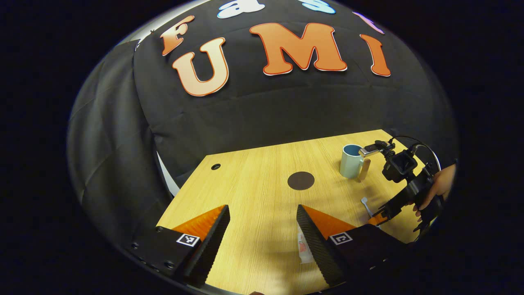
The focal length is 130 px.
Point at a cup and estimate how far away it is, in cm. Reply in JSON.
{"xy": [353, 167], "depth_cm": 35.0}
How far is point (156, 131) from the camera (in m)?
0.684
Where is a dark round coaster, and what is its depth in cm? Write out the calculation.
Pixel: (301, 180)
Endpoints: (287, 180), (314, 180)
Size in pixels = 314 − 287 = 27 px
Actual size ≈ 9.7 cm
Depth = focal length × actual size / size in pixels = 130 × 9.7 / 27 = 46.7 cm
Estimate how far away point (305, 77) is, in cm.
46.7
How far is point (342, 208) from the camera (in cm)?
29.3
